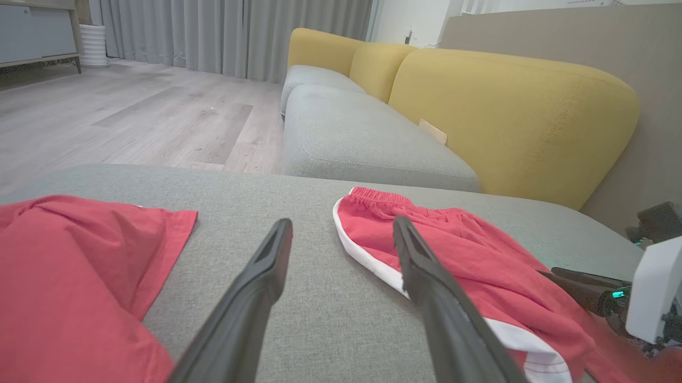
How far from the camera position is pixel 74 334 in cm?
12.6

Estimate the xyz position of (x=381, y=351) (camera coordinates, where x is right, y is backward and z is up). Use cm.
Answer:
(3.1, -20.2, -11.6)

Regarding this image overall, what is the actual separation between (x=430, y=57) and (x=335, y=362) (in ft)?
4.631

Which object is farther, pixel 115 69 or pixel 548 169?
pixel 115 69

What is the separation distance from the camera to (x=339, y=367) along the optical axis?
187 millimetres

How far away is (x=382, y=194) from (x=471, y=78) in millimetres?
862

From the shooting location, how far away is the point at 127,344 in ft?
0.443

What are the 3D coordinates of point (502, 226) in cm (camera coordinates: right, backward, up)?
(25.4, -40.7, -3.7)

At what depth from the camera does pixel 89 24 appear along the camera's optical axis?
224.1cm

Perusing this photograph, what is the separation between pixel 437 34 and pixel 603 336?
196.5cm

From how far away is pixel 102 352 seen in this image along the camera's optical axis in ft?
0.419

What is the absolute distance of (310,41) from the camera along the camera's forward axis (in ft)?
8.194

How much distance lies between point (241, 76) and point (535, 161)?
350.3cm

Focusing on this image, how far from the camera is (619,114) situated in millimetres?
624

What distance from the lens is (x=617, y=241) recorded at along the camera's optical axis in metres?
0.475

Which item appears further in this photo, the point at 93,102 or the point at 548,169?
the point at 93,102

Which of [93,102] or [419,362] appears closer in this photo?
[419,362]
